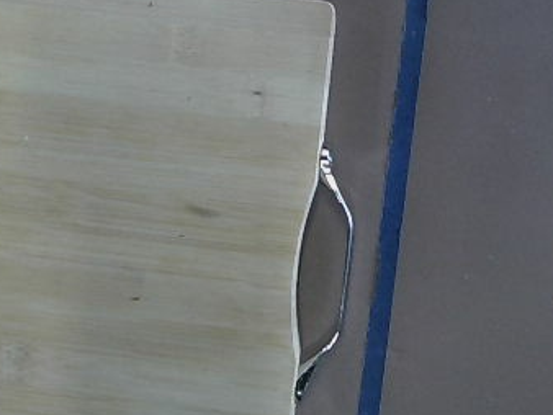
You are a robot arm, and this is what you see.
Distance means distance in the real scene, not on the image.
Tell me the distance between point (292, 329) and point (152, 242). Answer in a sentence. The direct distance between point (292, 329) and point (152, 242) works out to 7.6 centimetres.
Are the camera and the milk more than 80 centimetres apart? I can't tell, because I don't see any milk.
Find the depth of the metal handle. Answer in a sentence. From where the picture was taken, the metal handle is about 35.7 centimetres away.
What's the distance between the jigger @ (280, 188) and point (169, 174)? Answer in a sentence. I can't spot any jigger.
